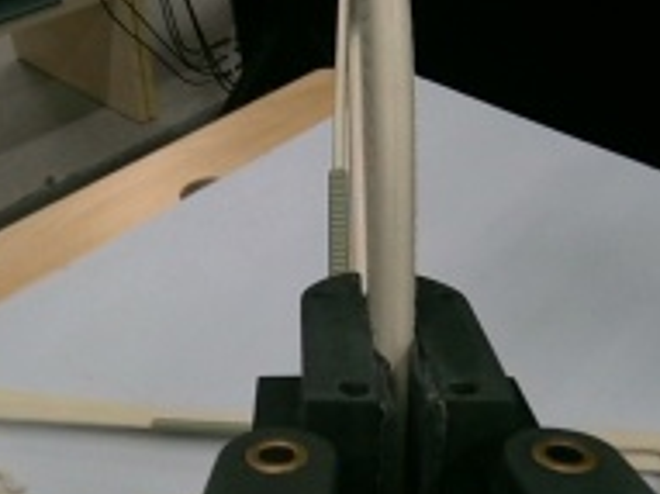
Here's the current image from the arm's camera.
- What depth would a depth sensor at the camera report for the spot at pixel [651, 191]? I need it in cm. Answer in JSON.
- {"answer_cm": 59.9}
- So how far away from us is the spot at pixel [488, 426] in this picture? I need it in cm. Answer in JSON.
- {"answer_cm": 7.7}
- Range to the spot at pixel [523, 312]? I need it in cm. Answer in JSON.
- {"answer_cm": 48.6}
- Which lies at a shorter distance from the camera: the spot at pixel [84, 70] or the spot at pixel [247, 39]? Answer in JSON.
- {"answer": "spot at pixel [247, 39]"}
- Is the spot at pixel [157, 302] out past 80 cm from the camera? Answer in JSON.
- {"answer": false}
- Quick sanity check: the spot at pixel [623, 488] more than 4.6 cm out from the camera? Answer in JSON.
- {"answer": true}
